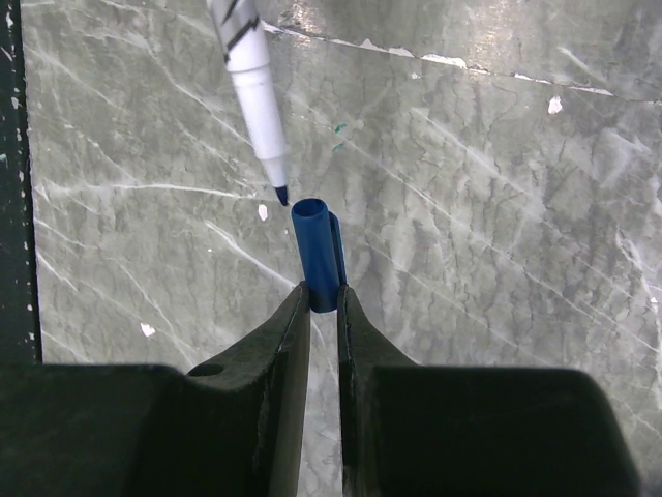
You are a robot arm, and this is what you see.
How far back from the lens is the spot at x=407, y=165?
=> 7.5 inches
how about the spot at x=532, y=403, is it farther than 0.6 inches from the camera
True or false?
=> true
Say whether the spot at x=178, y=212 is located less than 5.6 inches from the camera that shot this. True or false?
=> false
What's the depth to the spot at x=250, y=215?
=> 8.2 inches
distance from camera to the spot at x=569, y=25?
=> 6.4 inches
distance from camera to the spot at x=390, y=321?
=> 8.5 inches
